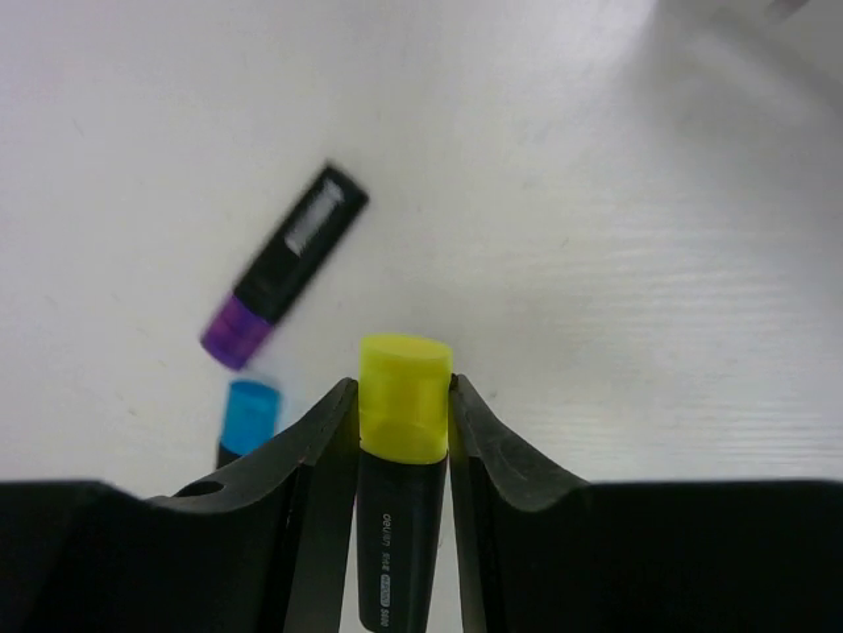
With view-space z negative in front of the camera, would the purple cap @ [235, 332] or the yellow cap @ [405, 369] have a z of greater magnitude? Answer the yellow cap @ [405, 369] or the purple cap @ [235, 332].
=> the purple cap
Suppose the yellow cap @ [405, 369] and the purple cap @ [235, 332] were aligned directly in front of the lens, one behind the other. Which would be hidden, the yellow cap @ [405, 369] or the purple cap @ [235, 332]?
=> the purple cap
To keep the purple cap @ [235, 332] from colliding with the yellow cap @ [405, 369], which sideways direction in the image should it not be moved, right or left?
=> right
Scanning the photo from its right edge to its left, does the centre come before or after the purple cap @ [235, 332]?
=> before
